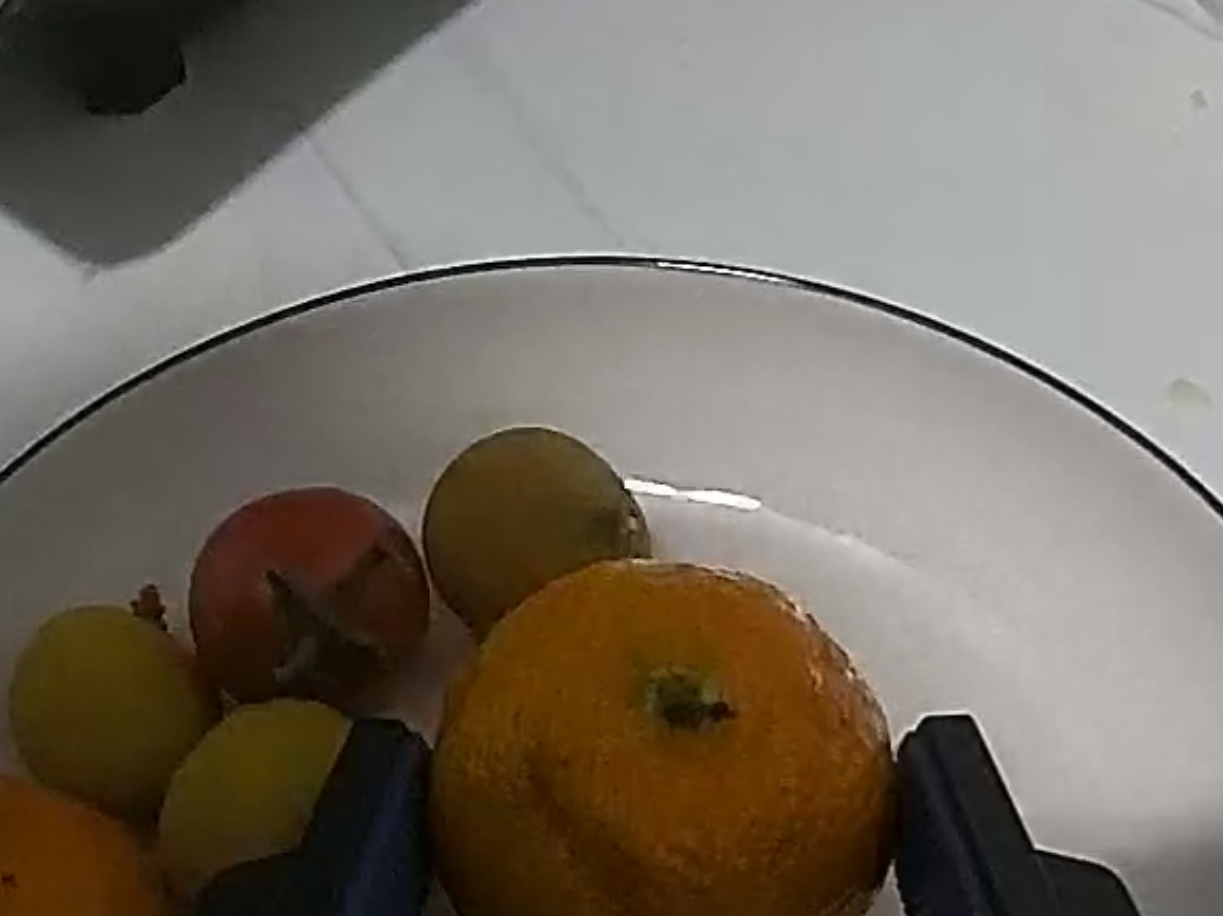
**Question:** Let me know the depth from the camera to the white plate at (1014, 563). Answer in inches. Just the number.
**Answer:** 5.7

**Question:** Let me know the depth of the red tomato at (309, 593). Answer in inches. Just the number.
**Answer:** 5.2

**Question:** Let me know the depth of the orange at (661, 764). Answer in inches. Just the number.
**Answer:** 4.1

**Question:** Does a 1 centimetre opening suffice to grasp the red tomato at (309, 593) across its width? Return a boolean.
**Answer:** false

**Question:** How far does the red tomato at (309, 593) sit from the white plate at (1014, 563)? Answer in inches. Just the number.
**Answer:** 3.1

